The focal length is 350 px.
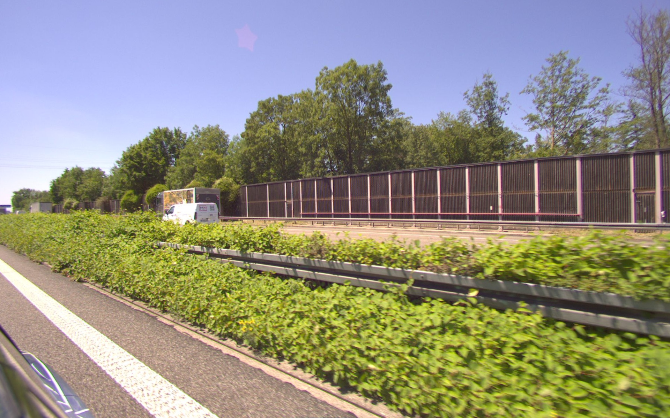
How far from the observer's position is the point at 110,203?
76.7 metres

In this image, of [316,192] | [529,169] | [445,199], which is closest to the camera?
[529,169]

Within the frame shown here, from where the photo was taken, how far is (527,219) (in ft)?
67.9

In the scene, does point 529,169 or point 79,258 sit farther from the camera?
point 529,169

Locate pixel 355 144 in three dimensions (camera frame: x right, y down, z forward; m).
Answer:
(2.31, -5.67, 31.96)

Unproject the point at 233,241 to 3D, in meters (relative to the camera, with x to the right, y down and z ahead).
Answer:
(-1.75, 0.59, 6.31)

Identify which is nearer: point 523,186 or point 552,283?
point 552,283

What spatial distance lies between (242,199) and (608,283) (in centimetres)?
4106

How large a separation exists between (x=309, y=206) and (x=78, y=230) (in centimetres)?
2115

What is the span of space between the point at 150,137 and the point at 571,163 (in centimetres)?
6525

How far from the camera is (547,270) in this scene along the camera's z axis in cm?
317

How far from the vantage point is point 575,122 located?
927 inches

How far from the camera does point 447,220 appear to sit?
24.0 metres

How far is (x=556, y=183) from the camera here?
64.7 feet

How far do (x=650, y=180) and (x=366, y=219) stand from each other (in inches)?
666

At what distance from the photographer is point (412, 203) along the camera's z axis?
1010 inches

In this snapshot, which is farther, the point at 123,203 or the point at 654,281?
the point at 123,203

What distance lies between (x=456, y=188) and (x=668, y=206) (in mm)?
10418

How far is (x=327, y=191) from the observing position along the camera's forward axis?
31391 millimetres

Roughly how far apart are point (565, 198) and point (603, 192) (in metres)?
1.70

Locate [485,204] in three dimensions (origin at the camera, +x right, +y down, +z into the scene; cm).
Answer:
(994, -20, 2228)

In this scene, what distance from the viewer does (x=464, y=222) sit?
2187cm

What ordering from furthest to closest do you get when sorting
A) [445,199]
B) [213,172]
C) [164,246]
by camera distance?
[213,172] → [445,199] → [164,246]
